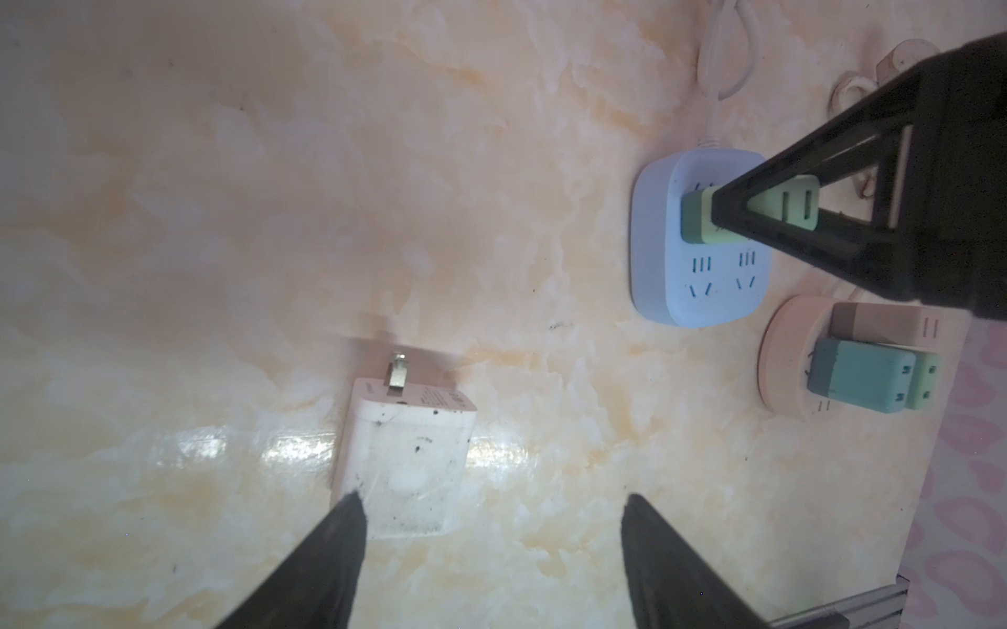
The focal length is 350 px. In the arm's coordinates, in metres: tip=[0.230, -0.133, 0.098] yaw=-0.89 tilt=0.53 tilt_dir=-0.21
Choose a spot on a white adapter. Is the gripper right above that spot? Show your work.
White adapter: pixel (407, 433)
Where the gripper would land: (424, 422)
Error right in the image ≈ -0.008 m
Error up in the image ≈ -0.003 m
Image right, in the arm's axes = (cos(yaw), sin(yaw)) = (cos(-0.89), sin(-0.89)) = (0.629, -0.777)
Image up, in the arm's axes = (-sin(yaw), cos(yaw)) = (0.777, 0.629)
Move = error right * image right + error up * image up = -0.008 * (0.629, -0.777) + (-0.003) * (0.777, 0.629) = (-0.007, 0.004) m
New position = tip + move = (0.230, -0.133) + (-0.007, 0.004) = (0.223, -0.129) m
Length of the move = sqrt((-0.007)^2 + 0.004^2) = 0.008 m
Lined up (within 0.02 m)? 0.008 < 0.02, so yes
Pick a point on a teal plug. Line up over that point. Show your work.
Teal plug: pixel (861, 374)
Where the gripper would land: (424, 422)
Error right in the image ≈ 0.304 m
Error up in the image ≈ -0.011 m, after correcting for the viewing angle (in raw pixels, the point is above the landing spot)
Image right, in the arm's axes = (cos(yaw), sin(yaw)) = (cos(-0.89), sin(-0.89)) = (0.629, -0.777)
Image up, in the arm's axes = (-sin(yaw), cos(yaw)) = (0.777, 0.629)
Move = error right * image right + error up * image up = 0.304 * (0.629, -0.777) + (-0.011) * (0.777, 0.629) = (0.183, -0.243) m
New position = tip + move = (0.230, -0.133) + (0.183, -0.243) = (0.413, -0.376) m
Length of the move = sqrt(0.183^2 + (-0.243)^2) = 0.304 m
Lined up to begin with (within 0.02 m)? 0.304 >= 0.02, so no
